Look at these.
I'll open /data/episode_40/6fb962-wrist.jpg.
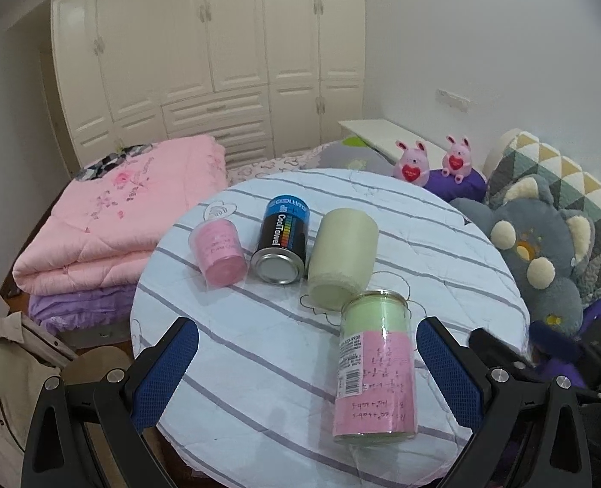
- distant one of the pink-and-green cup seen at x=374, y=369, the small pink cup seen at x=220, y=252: The small pink cup
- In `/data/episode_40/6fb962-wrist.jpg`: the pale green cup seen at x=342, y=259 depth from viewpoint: 271 millimeters
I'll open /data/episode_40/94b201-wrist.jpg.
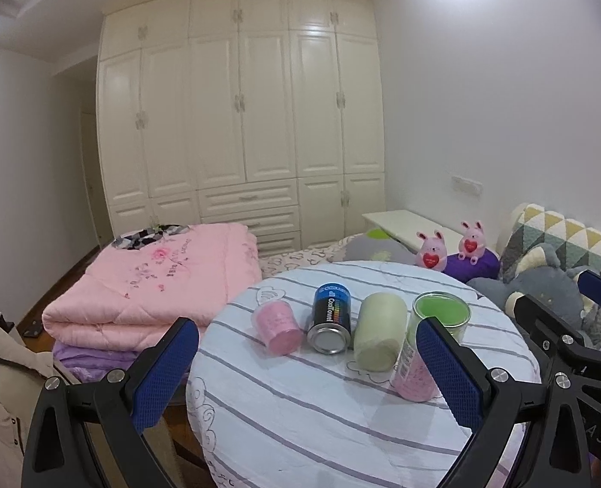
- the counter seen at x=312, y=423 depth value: 256 millimeters
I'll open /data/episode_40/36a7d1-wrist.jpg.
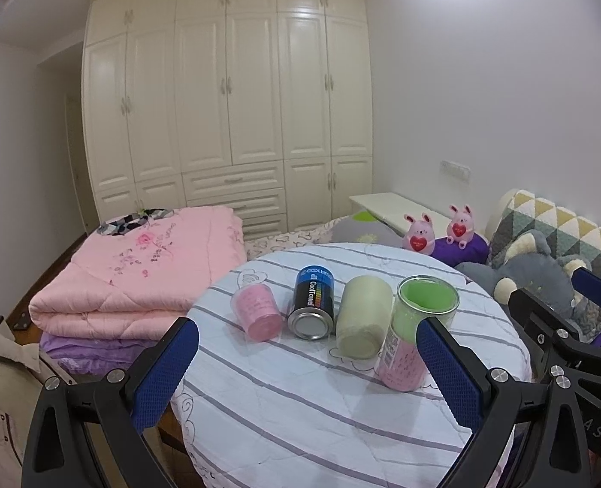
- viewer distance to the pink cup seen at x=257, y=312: 352 millimeters
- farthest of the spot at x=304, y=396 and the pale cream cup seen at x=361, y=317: The pale cream cup seen at x=361, y=317
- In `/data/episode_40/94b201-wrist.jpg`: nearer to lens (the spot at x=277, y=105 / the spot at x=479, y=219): The spot at x=479, y=219
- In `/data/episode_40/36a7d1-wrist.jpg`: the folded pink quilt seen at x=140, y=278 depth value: 804 millimeters
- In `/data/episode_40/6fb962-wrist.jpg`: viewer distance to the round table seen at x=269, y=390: 222 millimeters
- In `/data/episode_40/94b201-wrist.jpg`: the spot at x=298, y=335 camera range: 373 millimeters
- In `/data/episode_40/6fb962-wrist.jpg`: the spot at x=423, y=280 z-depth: 315 millimeters
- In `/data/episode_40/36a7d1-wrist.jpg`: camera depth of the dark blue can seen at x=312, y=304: 350 millimeters
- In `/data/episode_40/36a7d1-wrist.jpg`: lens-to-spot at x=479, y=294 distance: 414 millimeters
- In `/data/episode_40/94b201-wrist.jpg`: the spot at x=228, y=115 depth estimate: 1735 millimeters
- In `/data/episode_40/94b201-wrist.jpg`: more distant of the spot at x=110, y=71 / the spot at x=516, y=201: The spot at x=110, y=71
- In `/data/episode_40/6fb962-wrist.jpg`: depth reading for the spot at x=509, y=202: 663 millimeters
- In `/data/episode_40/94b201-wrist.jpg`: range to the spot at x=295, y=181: 2036 millimeters
